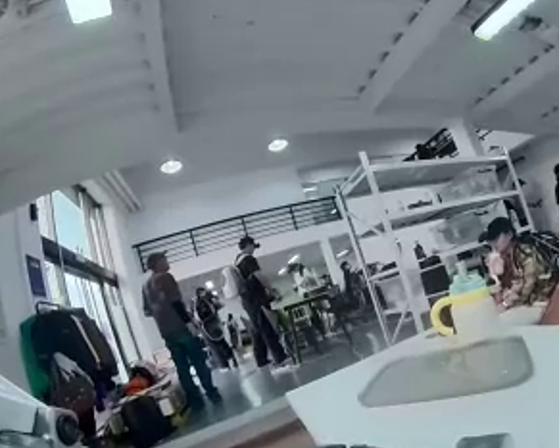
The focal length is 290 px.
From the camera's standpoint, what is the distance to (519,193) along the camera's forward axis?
262.2 cm

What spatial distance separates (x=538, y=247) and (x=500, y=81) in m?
2.775

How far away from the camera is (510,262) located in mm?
1592

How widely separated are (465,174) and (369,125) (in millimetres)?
1179

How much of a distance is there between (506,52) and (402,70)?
4.544 ft

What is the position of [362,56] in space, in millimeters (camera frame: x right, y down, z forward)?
(681, -1579, 2581)

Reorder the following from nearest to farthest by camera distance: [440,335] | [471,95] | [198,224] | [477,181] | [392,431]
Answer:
[392,431] < [440,335] < [477,181] < [471,95] < [198,224]

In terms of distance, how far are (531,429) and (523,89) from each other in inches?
170.74

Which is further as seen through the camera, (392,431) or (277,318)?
(277,318)

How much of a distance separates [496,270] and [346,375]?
63.66 inches

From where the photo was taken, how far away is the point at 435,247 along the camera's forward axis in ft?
8.949

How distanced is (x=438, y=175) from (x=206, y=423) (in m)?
3.336

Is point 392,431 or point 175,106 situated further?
point 175,106

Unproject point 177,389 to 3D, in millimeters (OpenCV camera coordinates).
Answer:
(-1123, 1611, 2685)

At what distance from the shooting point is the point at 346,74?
9.124 ft

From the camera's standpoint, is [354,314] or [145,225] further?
[145,225]

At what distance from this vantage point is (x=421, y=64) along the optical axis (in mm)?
2726

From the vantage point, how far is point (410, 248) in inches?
106.46

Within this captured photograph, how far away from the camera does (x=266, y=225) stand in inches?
209.77

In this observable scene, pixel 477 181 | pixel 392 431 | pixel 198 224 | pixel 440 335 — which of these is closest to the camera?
pixel 392 431

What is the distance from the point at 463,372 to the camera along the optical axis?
452 millimetres

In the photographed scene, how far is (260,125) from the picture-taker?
2.927m

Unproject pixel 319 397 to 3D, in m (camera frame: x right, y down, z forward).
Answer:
(0.089, 0.440, 0.655)
